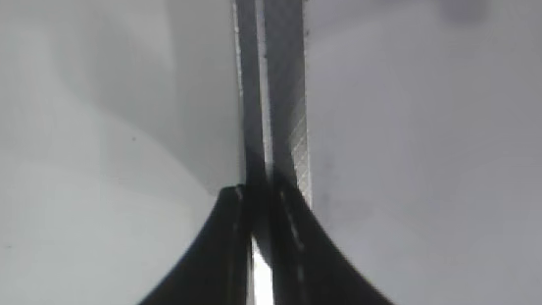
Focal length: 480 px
1. Estimate how far the grey frame rail at x=271, y=25 sits to the left or right of the gripper tips.
Right: 0.2 cm
2. Using the camera on my hand, how far up or down is the grey frame rail at x=271, y=25 from where I point?
(1) up: 5.2 cm (2) down: 5.2 cm
(1) up: 5.2 cm
3. What's the depth to the grey frame rail at x=271, y=25?
(1) 19.3 cm (2) 11.1 cm (3) 6.4 cm (4) 3.7 cm
(2) 11.1 cm
